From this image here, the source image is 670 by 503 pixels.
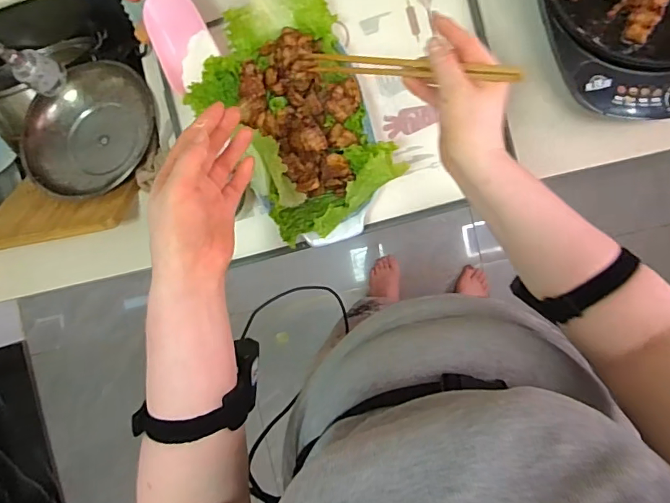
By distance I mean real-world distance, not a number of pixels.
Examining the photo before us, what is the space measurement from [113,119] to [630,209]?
54.77 inches

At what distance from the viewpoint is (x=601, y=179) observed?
4.598 feet

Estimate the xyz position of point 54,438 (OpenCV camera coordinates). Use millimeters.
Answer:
(-1071, 716, 1814)

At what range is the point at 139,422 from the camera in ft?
1.277

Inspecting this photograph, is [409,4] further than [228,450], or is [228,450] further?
[409,4]

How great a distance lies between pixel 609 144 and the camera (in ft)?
2.107

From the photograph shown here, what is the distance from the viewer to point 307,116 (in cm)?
61.4

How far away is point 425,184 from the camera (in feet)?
2.095

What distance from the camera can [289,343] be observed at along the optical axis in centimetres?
153.5

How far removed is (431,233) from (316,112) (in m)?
0.951

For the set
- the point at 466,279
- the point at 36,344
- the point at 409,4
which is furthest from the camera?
the point at 36,344

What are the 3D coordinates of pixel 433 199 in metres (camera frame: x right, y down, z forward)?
(0.133, -0.070, 0.641)

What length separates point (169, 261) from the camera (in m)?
0.366

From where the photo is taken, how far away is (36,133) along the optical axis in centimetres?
73.3

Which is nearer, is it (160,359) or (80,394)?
(160,359)

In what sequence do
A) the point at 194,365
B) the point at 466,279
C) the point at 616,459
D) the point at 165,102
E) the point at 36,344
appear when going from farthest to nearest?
the point at 36,344 → the point at 466,279 → the point at 165,102 → the point at 194,365 → the point at 616,459

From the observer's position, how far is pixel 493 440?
28.9 centimetres

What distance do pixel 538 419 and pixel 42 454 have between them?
229.5 cm

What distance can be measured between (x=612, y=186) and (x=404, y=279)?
673 mm

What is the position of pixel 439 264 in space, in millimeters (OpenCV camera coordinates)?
(329, 40, 1498)

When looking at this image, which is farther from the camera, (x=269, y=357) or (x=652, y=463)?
(x=269, y=357)

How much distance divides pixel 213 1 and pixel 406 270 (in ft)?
3.395

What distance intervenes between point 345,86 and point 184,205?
0.326m
